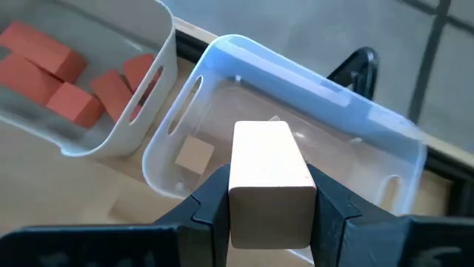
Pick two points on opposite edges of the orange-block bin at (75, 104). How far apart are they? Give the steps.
Physical size ~ 2.9 cm
Edges: (69, 119), (84, 91)
Size in pixels = sqrt((84 - 69)**2 + (119 - 91)**2) = 32 px
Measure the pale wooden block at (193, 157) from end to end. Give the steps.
Physical size ~ 3.4 cm
Edges: (188, 169), (201, 140)
Size in pixels = sqrt((201 - 188)**2 + (169 - 140)**2) = 32 px
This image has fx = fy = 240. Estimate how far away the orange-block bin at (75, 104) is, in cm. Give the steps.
Distance from the camera = focal length * physical size / size in pixels = 240 * 2.9 / 32 = 21.8 cm
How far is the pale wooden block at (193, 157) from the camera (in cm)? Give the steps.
Distance from the camera = focal length * physical size / size in pixels = 240 * 3.4 / 32 = 25.5 cm
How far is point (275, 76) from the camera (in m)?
0.23
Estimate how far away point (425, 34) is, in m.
1.41
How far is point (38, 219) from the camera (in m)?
0.23
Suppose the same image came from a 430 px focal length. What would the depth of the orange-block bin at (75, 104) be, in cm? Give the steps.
Distance from the camera = focal length * physical size / size in pixels = 430 * 2.9 / 32 = 39.0 cm
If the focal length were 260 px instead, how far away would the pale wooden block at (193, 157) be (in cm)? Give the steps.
Distance from the camera = focal length * physical size / size in pixels = 260 * 3.4 / 32 = 27.6 cm
